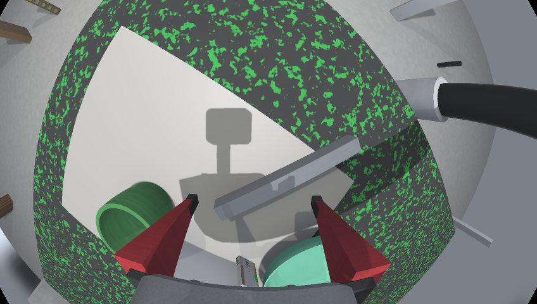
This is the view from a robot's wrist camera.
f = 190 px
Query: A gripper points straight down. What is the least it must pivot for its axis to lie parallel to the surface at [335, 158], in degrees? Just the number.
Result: 90
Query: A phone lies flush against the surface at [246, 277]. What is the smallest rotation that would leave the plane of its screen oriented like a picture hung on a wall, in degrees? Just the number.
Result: 0
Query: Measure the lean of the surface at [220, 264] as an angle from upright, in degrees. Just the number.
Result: 0
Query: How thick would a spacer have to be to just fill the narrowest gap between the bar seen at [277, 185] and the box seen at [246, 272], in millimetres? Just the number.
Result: 81
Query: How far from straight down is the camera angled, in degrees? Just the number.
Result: 16
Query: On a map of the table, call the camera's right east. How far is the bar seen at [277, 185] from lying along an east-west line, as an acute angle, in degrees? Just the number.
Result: 24
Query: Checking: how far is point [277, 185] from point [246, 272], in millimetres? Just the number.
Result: 134
